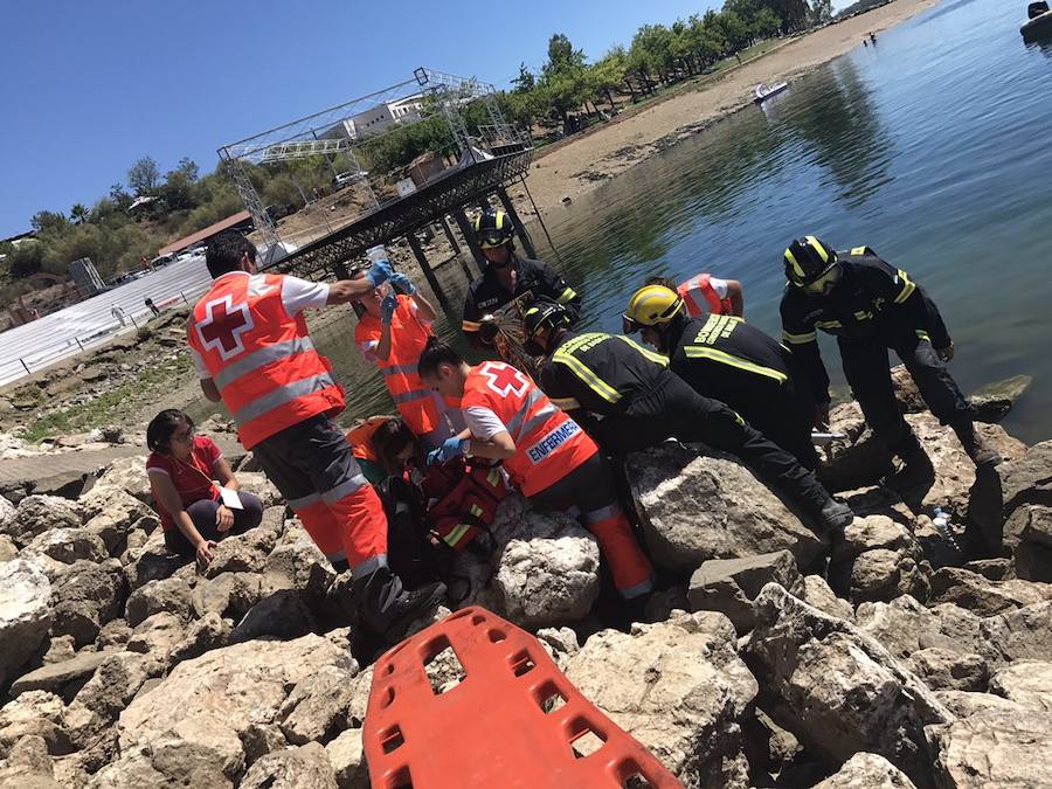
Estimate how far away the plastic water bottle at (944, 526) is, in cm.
514.8
